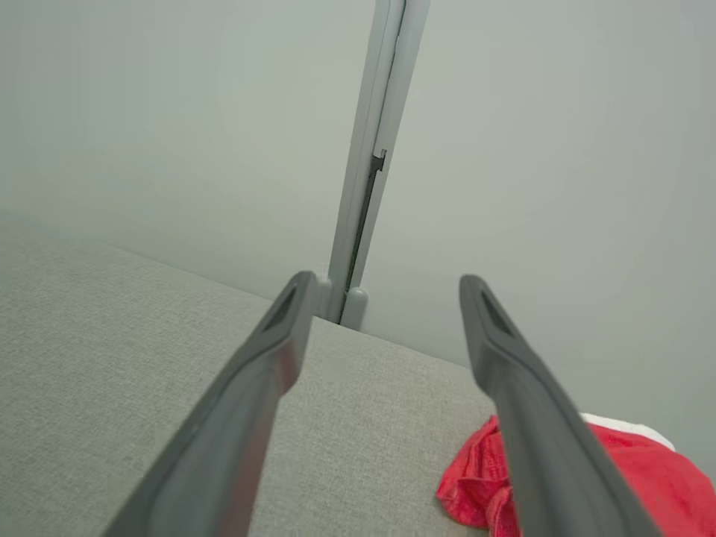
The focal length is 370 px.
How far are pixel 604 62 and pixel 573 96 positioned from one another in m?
0.052

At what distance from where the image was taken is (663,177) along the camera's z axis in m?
0.465

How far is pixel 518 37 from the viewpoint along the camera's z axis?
45.3 centimetres

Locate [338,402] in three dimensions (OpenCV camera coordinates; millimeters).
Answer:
(-17, 117, 325)

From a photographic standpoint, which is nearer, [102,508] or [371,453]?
[102,508]

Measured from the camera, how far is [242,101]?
0.603 metres

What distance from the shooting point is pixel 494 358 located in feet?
0.262

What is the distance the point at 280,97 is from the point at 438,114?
0.816 feet

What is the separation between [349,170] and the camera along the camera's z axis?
1.985 ft

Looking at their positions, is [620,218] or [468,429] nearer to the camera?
[468,429]

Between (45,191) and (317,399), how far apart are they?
0.831 meters

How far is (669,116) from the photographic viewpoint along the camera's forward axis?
433 mm

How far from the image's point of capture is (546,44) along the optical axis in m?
0.446

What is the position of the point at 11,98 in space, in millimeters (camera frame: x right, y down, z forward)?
(-663, -325, 728)

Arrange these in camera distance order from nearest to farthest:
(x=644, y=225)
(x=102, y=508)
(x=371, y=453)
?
1. (x=102, y=508)
2. (x=371, y=453)
3. (x=644, y=225)

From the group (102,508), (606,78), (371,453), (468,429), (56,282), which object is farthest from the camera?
(606,78)

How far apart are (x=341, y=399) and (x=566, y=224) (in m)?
0.434

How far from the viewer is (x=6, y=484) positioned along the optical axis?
22.2cm

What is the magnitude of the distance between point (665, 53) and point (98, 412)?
2.261ft

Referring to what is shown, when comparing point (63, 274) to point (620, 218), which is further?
point (620, 218)

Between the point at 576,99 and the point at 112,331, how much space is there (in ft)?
1.955

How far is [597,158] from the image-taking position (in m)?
0.483

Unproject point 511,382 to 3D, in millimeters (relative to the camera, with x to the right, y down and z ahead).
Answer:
(32, 24, 73)
